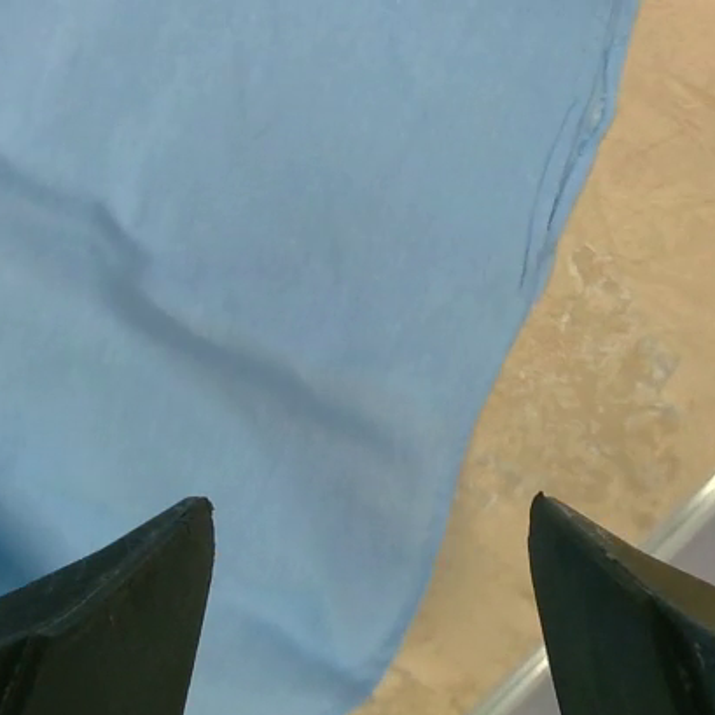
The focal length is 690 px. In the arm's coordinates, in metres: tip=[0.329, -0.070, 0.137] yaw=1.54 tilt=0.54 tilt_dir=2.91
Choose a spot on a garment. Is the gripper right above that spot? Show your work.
Garment: at (142, 254)
Spot straight below the gripper: (334, 363)
Gap right in the image ≈ -0.068 m
Gap up in the image ≈ 0.043 m
Image right, in the arm's axes = (cos(yaw), sin(yaw)) = (cos(1.54), sin(1.54)) = (0.031, 1.000)
Image up, in the arm's axes = (-sin(yaw), cos(yaw)) = (-1.000, 0.031)
Move = gap right · image right + gap up · image up = -0.068 · (0.031, 1.000) + 0.043 · (-1.000, 0.031) = (-0.045, -0.067) m
Target = tip + move = (0.329, -0.070) + (-0.045, -0.067) = (0.284, -0.137) m
Length of the move = √((-0.045)² + (-0.067)²) = 0.081 m
Lined up (within 0.02 m)? 0.081 ≥ 0.02, so no
